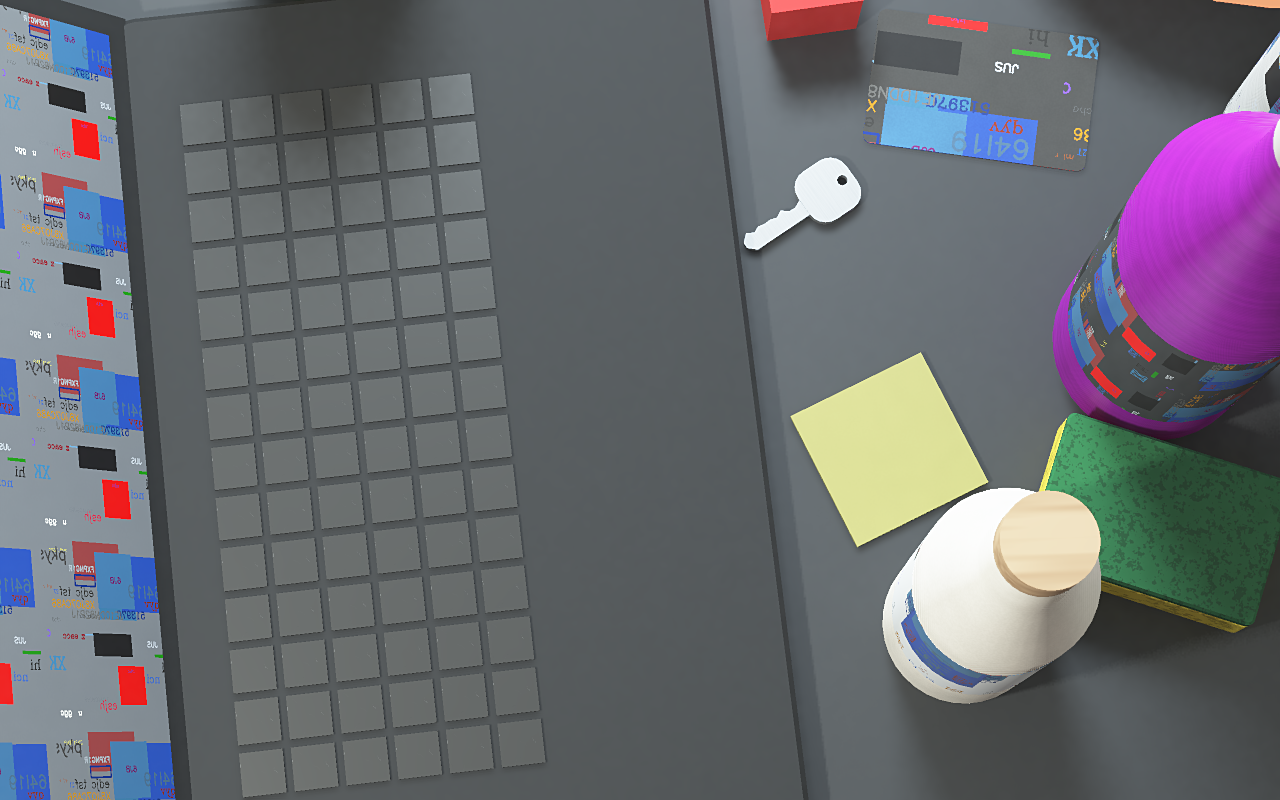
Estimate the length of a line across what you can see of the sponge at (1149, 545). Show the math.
Actual size: about 5.9 cm
Edges: (1132, 600), (1181, 447)
Apparent size = sqrt((1181 - 1132)^2 + (600 - 447)^2) = 161 px
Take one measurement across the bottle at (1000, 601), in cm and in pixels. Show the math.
Actual size: about 5.9 cm
Edges: (943, 515), (1044, 666)
Apparent size = sqrt((1044 - 943)^2 + (666 - 515)^2) = 182 px
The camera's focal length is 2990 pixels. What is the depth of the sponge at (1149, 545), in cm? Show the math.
Depth = focal length * actual size / apparent size = 2990 * 5.9 / 161 = 109.6 cm
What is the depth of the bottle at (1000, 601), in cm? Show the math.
Depth = focal length * actual size / apparent size = 2990 * 5.9 / 182 = 96.9 cm
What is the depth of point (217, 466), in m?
1.113
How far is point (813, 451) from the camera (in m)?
1.126
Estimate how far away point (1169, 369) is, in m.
1.010
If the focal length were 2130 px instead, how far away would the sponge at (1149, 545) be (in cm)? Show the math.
Depth = focal length * actual size / apparent size = 2130 * 5.9 / 161 = 78.1 cm
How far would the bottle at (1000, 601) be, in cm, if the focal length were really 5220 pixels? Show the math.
Depth = focal length * actual size / apparent size = 5220 * 5.9 / 182 = 169.2 cm
